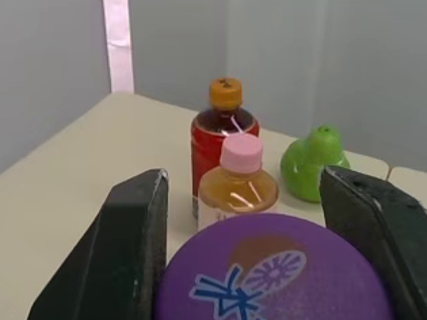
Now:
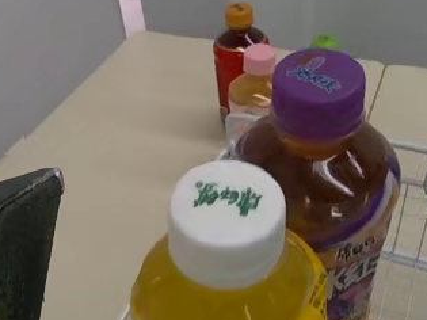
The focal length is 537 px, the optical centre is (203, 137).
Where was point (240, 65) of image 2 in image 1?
[218, 155]
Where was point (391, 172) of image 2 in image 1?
moved
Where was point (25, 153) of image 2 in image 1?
out of view
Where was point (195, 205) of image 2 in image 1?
moved
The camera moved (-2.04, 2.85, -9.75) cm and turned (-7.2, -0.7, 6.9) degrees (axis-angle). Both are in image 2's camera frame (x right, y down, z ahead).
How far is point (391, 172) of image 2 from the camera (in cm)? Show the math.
Match in image 1: it moved, so can't triangulate
Depth by eye ≈ 18.9 cm
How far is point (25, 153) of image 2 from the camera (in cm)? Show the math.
Match in image 1: out of view, so can't triangulate
Depth by eye ≈ 63.5 cm
